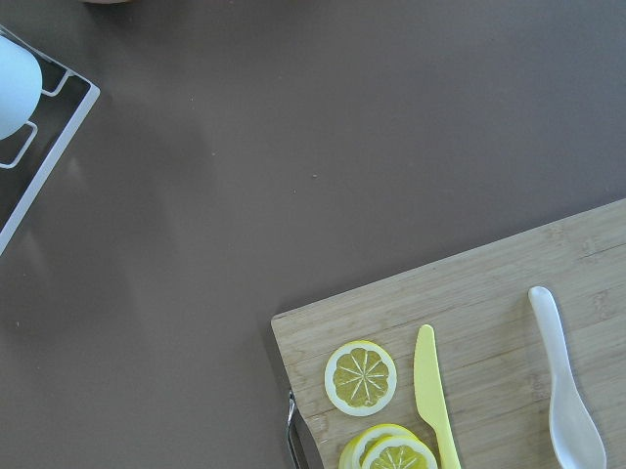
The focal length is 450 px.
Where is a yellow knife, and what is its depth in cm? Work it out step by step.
Position in the image: (426, 380)
Opposite edges: (415, 401), (443, 396)
Size in the image = √((443 − 415)² + (401 − 396)²) = 28 px
Real size ≈ 2.2 cm
Depth = focal length × real size / size in the image = 450 × 2.2 / 28 = 35.4 cm
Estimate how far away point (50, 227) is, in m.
0.40
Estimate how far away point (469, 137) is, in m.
0.40
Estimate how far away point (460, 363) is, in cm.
36.6
